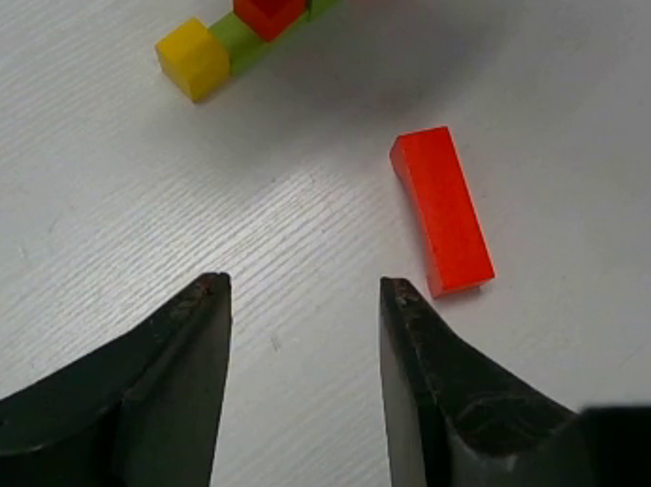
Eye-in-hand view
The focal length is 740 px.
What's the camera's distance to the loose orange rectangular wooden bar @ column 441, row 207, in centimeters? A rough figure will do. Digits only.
34
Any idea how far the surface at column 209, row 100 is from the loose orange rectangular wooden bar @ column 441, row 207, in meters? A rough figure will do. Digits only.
0.13
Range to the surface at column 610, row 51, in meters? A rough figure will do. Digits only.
0.39
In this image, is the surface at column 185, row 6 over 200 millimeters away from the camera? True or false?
true
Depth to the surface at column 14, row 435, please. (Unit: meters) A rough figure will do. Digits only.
0.07
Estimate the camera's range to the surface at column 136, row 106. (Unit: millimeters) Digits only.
360
